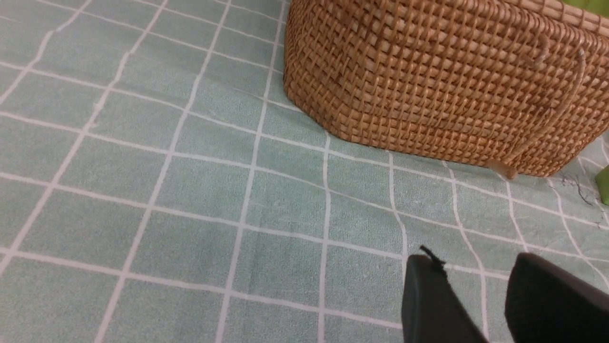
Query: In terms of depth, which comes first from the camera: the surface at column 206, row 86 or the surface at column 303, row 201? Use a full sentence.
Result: Checking the surface at column 206, row 86 against the surface at column 303, row 201, the one with less depth is the surface at column 303, row 201.
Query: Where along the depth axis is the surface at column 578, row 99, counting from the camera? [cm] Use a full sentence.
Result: The camera depth at the surface at column 578, row 99 is 28.9 centimetres.
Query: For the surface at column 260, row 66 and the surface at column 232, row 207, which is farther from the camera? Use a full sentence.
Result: Ranking the surface at column 260, row 66 and the surface at column 232, row 207 by depth, the farther comes out as the surface at column 260, row 66.
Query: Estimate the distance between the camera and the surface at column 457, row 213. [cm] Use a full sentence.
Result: The surface at column 457, row 213 has a depth from the camera of 29.5 centimetres.
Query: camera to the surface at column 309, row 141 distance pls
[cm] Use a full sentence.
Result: The camera sees the surface at column 309, row 141 at a depth of 29.4 centimetres.
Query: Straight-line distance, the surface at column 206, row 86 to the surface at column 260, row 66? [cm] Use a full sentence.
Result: Measured point to point, the surface at column 206, row 86 and the surface at column 260, row 66 are 5.6 centimetres apart.
